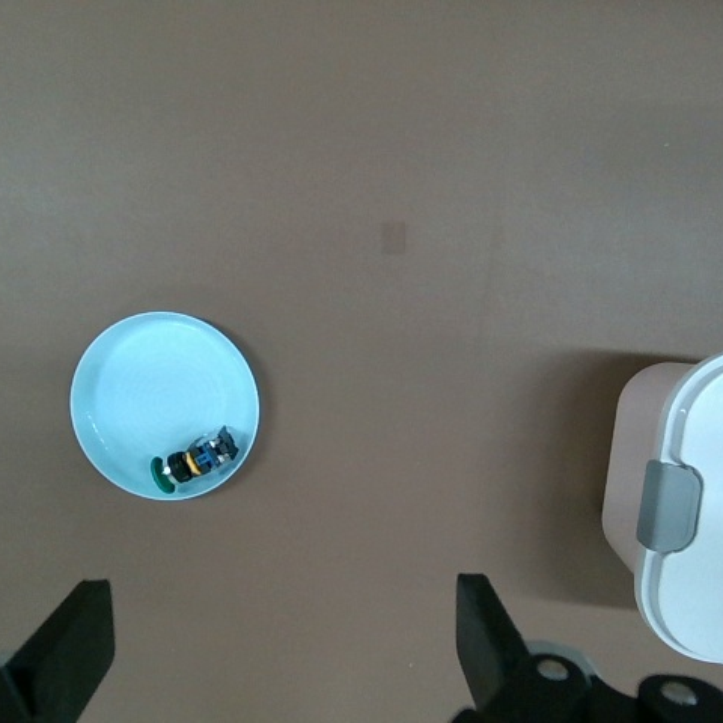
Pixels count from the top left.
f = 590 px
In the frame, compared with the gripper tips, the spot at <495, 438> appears higher.
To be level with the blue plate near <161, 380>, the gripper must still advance 16.3 in.
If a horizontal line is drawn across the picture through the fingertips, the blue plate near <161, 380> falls above it.
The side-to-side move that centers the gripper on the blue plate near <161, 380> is 6.0 in to the left.
